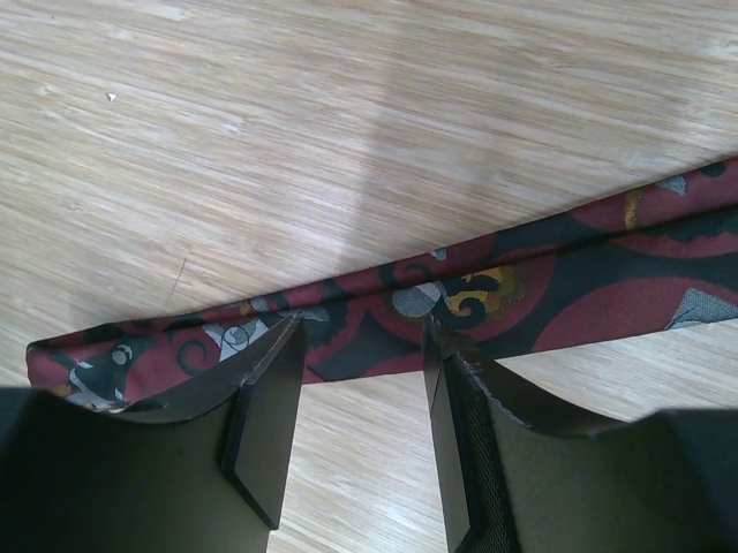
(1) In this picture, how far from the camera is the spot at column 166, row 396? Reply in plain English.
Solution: The camera sees the spot at column 166, row 396 at a depth of 3.2 in.
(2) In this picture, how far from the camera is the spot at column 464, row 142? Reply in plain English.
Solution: The camera sees the spot at column 464, row 142 at a depth of 6.2 in.
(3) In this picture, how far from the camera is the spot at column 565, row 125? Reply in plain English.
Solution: The camera sees the spot at column 565, row 125 at a depth of 5.7 in.
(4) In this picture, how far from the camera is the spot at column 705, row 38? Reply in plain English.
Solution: The camera sees the spot at column 705, row 38 at a depth of 5.1 in.
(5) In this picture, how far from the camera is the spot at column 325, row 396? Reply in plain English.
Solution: The camera sees the spot at column 325, row 396 at a depth of 7.9 in.
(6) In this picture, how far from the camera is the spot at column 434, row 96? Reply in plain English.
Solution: The camera sees the spot at column 434, row 96 at a depth of 6.1 in.
